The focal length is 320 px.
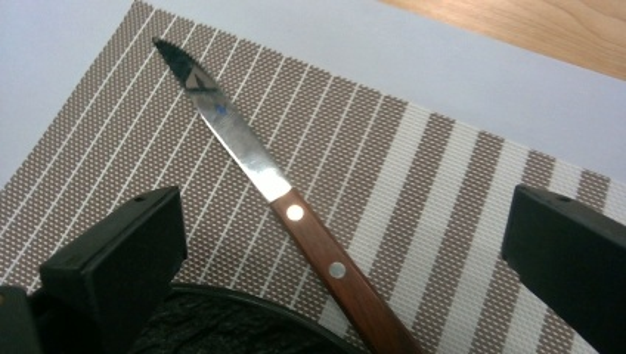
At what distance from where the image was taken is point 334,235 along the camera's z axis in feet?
0.437

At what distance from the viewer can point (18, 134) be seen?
0.497 ft

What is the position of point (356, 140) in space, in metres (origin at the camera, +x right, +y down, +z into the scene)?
(0.020, -0.016, 0.144)

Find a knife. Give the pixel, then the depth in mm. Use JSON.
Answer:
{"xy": [282, 196], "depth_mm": 131}

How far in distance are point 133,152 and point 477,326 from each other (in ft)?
0.534

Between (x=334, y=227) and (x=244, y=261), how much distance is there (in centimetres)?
4.0

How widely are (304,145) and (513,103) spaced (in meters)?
0.098

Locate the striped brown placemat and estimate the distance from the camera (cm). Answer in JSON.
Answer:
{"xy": [445, 183], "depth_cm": 13.7}

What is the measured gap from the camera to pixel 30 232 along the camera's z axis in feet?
0.455

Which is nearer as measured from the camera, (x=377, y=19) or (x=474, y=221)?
(x=474, y=221)

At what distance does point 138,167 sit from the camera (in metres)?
0.145

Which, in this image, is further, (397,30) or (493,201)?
(397,30)

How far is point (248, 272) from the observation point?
0.429ft

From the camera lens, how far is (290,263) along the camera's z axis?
0.429 feet

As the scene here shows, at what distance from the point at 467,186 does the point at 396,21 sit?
0.292 feet

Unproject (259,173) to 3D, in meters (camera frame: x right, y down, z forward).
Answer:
(-0.023, -0.001, 0.138)

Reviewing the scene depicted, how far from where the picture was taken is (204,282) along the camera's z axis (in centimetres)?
13.0

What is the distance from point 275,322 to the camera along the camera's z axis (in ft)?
0.340
